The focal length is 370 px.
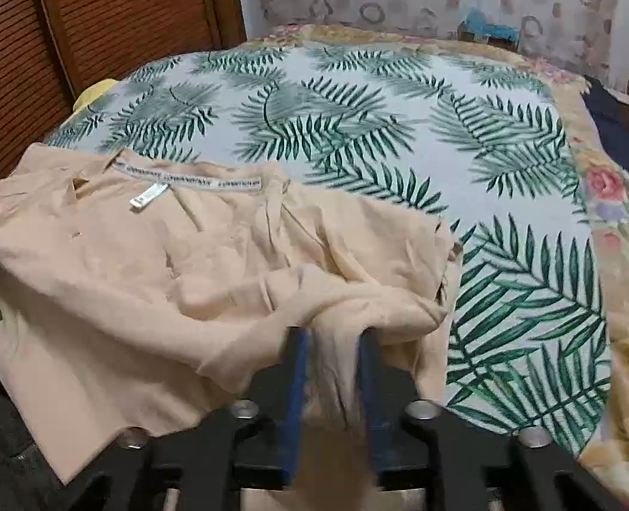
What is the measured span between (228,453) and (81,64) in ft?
3.867

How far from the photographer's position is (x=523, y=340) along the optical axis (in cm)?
17.2

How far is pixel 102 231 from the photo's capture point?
263 millimetres

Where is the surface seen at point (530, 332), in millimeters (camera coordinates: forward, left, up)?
(174, -114, -42)

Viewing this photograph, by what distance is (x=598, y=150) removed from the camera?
28.91 inches

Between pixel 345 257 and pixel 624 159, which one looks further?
pixel 624 159

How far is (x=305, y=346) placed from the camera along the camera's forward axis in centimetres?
11.1

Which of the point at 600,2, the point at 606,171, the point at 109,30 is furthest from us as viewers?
the point at 600,2

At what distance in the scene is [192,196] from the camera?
26.7 centimetres

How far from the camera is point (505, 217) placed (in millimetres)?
227

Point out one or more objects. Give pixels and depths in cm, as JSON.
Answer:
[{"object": "shirt", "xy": [191, 275], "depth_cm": 21.6}, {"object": "bed", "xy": [514, 173], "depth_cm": 25.4}, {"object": "white tag", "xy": [143, 197], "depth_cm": 28.0}]

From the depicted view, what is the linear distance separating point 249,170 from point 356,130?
10.7cm

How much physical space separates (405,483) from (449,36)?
2222 millimetres

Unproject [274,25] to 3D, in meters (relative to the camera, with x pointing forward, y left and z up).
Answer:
(2.105, 0.279, 1.483)

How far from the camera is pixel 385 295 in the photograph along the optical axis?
13.4cm

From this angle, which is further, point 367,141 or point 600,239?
point 600,239

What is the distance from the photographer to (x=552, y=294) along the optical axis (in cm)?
18.4

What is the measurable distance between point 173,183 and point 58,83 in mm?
904
